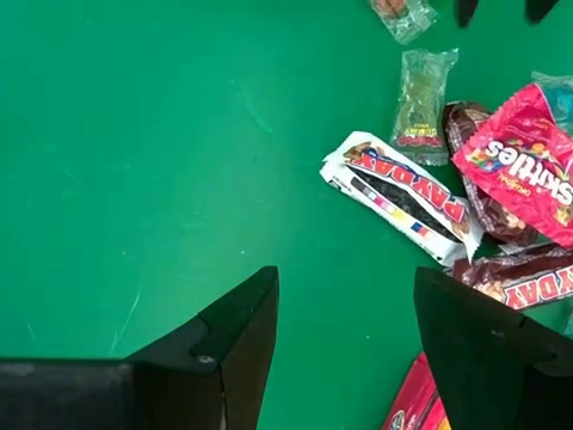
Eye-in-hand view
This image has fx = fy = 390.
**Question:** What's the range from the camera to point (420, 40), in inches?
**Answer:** 10.5 inches

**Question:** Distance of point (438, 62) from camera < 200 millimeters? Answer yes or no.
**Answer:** No

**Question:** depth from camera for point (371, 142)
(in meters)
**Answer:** 0.233 meters

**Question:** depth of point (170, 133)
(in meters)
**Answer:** 0.251 meters

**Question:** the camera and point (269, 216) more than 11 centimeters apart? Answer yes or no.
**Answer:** Yes

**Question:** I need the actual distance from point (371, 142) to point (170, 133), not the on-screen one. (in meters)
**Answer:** 0.128 meters

